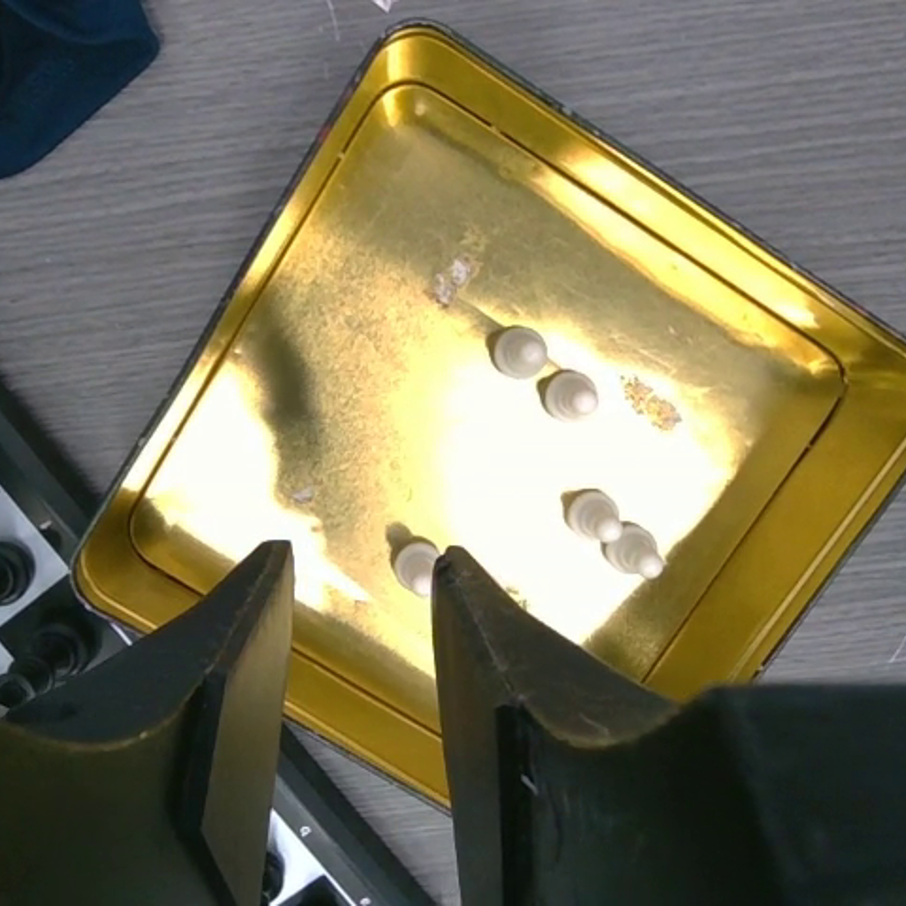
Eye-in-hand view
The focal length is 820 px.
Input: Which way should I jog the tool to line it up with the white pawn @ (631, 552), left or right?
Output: Right.
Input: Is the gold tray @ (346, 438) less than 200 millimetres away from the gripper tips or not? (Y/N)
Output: Y.
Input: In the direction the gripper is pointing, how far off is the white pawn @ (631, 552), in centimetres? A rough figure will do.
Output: 6 centimetres.
